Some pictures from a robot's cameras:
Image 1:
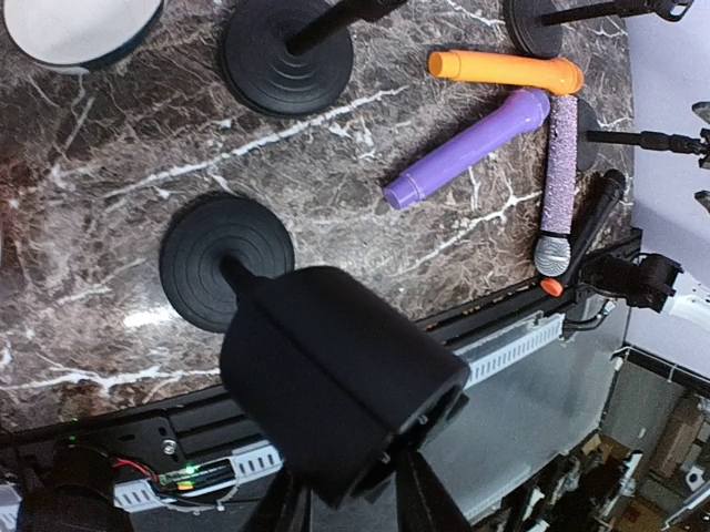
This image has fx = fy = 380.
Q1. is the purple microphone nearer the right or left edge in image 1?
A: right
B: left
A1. A

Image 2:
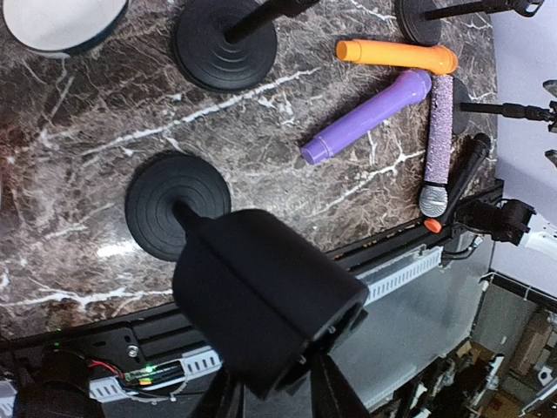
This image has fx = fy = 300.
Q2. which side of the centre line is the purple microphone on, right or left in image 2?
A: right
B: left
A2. A

